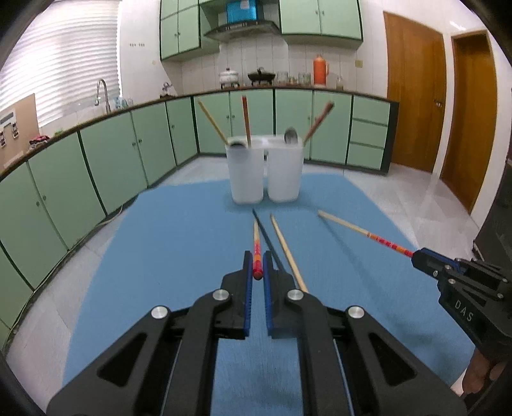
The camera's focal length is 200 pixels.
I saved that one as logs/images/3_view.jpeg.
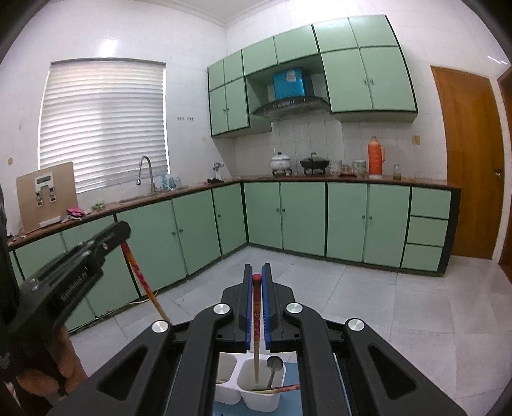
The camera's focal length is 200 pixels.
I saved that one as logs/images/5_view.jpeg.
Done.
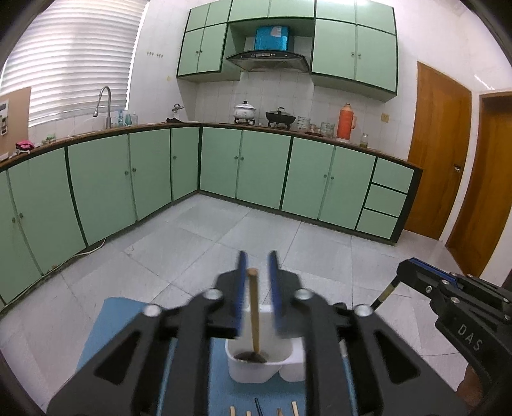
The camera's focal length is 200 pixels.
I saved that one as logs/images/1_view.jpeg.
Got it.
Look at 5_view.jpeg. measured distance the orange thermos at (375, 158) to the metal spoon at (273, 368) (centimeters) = 161
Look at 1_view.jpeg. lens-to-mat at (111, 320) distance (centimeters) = 25
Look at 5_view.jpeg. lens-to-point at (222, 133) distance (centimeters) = 235
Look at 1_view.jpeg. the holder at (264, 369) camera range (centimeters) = 16
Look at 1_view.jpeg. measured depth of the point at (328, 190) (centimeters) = 161
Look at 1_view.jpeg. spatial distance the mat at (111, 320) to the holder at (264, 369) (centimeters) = 30
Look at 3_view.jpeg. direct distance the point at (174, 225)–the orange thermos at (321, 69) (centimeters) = 184
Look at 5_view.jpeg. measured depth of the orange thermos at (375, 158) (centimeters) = 137
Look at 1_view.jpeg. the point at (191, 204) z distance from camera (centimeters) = 189
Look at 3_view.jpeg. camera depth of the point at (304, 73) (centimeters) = 149
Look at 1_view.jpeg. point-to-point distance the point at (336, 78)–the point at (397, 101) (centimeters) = 82
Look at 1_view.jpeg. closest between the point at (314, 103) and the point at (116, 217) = point at (116, 217)
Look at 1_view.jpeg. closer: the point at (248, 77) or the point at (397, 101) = point at (397, 101)
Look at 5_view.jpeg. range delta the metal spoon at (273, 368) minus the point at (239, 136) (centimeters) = -241
